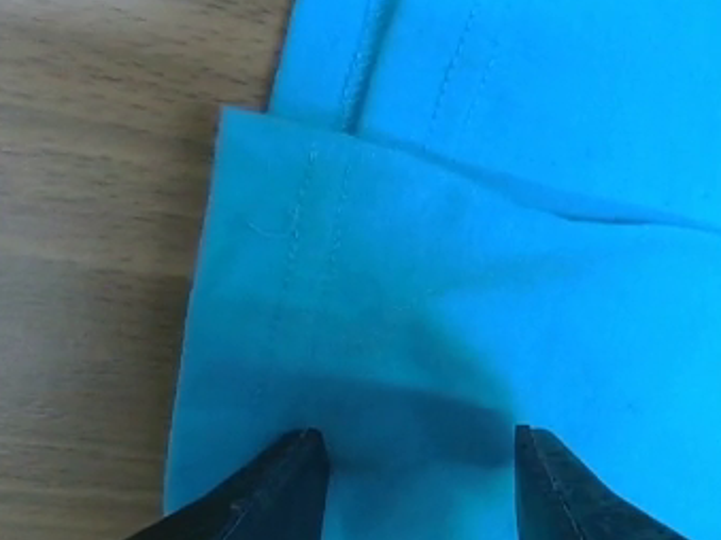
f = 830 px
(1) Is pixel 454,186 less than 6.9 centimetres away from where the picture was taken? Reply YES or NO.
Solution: NO.
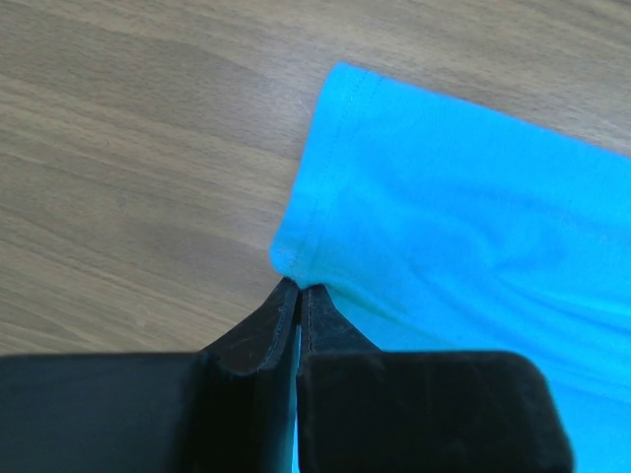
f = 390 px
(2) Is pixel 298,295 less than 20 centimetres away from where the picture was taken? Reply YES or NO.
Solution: YES.
